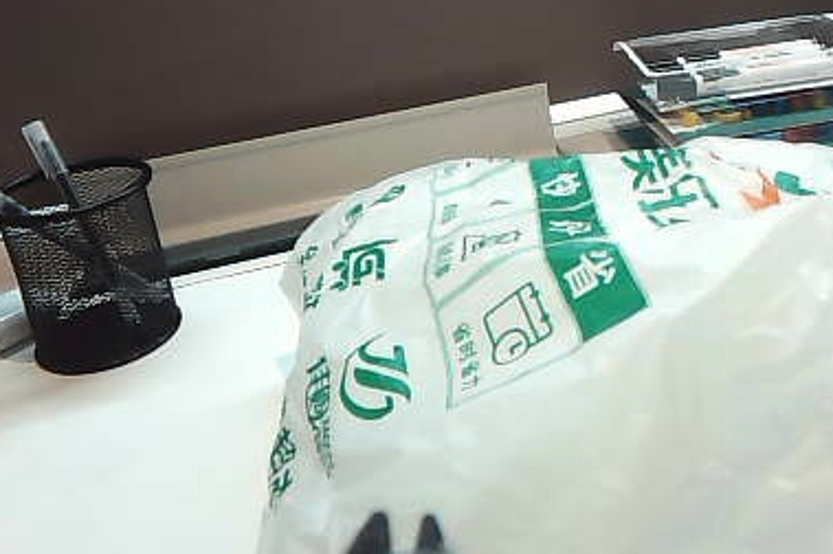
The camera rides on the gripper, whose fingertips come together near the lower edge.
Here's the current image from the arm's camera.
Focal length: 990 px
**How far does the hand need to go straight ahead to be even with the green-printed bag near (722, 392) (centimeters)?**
14.2 centimeters

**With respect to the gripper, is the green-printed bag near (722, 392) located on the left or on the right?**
right

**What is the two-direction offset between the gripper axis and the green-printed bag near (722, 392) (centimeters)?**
right by 6.9 centimeters, then down by 10.9 centimeters

